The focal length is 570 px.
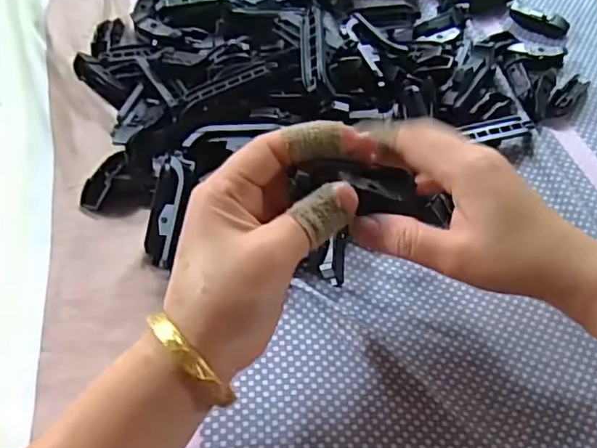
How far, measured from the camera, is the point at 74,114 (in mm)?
470

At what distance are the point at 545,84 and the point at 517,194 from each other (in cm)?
21.0

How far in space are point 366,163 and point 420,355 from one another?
11.8cm

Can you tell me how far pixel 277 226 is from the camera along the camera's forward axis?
259 mm

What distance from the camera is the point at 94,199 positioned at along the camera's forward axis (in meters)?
0.41

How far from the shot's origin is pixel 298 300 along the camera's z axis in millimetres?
350

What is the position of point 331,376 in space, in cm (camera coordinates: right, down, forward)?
(2.0, 8.8, 32.3)

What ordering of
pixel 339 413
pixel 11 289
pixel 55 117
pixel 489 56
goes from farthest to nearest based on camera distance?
pixel 55 117, pixel 489 56, pixel 11 289, pixel 339 413

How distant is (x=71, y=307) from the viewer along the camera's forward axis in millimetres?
364

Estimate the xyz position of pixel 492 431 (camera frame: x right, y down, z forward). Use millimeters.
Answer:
(106, 114, 290)

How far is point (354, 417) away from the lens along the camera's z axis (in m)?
0.31

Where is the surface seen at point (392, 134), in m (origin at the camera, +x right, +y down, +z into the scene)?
(0.050, -0.046, 0.291)

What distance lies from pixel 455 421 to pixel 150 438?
152mm

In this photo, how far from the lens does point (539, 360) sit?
12.21 inches

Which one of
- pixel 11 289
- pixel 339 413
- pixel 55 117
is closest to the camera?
pixel 339 413

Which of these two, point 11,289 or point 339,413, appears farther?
point 11,289

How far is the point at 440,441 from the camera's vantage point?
0.955 ft

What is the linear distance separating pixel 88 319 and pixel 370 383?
16.8 cm

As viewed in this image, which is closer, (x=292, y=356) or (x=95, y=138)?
(x=292, y=356)

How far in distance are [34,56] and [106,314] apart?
24.9 cm

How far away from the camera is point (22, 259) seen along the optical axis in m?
0.39

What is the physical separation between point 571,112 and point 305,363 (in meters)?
0.28
